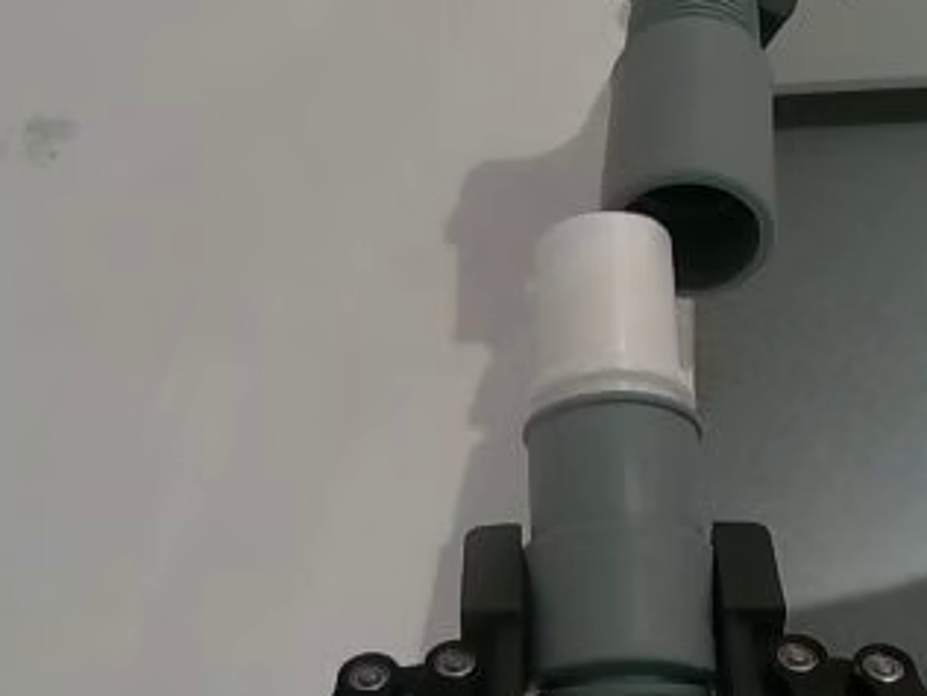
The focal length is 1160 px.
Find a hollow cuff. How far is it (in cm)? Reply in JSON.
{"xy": [687, 139], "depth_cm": 20.1}
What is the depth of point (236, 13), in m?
0.331
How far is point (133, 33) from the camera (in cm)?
32.8
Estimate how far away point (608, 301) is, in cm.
18.0
